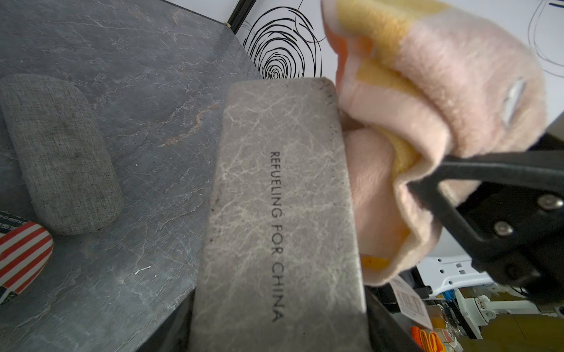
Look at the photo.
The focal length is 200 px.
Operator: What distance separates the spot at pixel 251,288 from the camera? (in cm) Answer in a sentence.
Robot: The camera is 7.7 centimeters from the spot at pixel 251,288.
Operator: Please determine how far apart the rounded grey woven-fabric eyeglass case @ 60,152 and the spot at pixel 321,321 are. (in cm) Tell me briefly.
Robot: Roughly 25.5 centimeters in a straight line.
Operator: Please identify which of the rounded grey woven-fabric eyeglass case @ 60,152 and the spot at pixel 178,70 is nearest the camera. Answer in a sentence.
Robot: That's the rounded grey woven-fabric eyeglass case @ 60,152.
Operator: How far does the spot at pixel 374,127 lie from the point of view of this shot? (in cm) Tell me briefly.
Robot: Estimated at 9.6 centimeters.
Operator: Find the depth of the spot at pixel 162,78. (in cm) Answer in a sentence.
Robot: The camera is 35.1 centimeters from the spot at pixel 162,78.
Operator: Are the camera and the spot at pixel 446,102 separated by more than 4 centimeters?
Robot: yep
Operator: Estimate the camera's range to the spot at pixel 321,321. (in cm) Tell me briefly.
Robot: Roughly 7.2 centimeters from the viewpoint.
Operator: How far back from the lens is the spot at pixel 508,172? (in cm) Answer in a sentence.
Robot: The depth is 8.9 centimeters.
